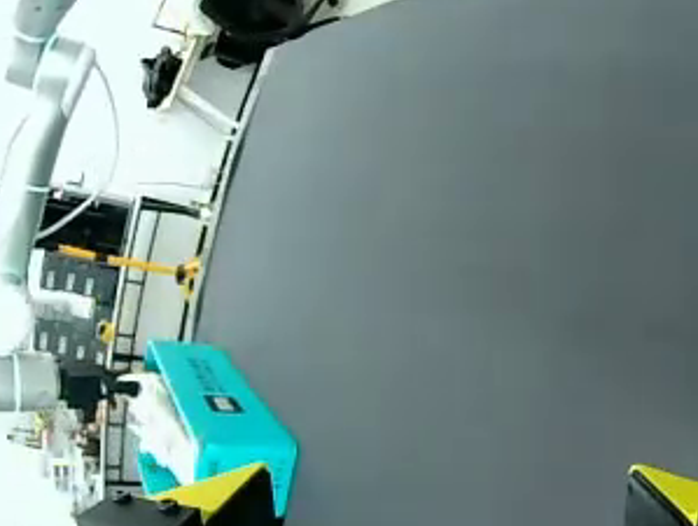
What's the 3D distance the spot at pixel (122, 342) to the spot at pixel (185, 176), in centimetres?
roughly 125.3 centimetres
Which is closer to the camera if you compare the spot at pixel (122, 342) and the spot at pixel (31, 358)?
The spot at pixel (31, 358) is closer.
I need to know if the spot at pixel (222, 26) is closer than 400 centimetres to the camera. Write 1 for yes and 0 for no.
1
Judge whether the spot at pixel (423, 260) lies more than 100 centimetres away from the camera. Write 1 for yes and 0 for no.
0
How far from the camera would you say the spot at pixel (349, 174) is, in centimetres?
The camera is 70.6 centimetres from the spot at pixel (349, 174).
